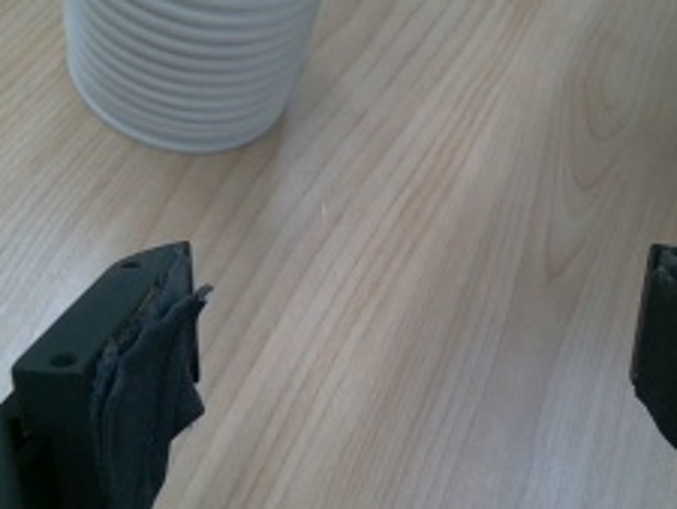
farther from camera: the spot at pixel (x=163, y=40) than the spot at pixel (x=133, y=118)? (yes/no)
Answer:
No
farther from camera: the spot at pixel (x=612, y=43) than the spot at pixel (x=185, y=498)? (yes/no)
Answer:
Yes
Tell me the distance from the camera to the spot at pixel (x=166, y=167). Reply in plain English.
Answer:
The camera depth at the spot at pixel (x=166, y=167) is 20.3 centimeters.
Is the spot at pixel (x=266, y=396) out past 10 centimeters from the camera? (yes/no)
Answer:
Yes
Tell me if the spot at pixel (x=552, y=480) is nearer to the camera than 10 centimeters. (yes/no)
Answer:
No
distance from the spot at pixel (x=266, y=396) to the spot at pixel (x=166, y=167)? Reply in plain English.
Answer:
In the real scene, the spot at pixel (x=266, y=396) and the spot at pixel (x=166, y=167) are separated by 7.7 centimeters, point to point.
Estimate, in the real 3D scene, the distance from the spot at pixel (x=133, y=118) to the spot at pixel (x=552, y=480). Reply in plain English.
Answer:
The actual distance between the spot at pixel (x=133, y=118) and the spot at pixel (x=552, y=480) is close to 16.5 centimeters.
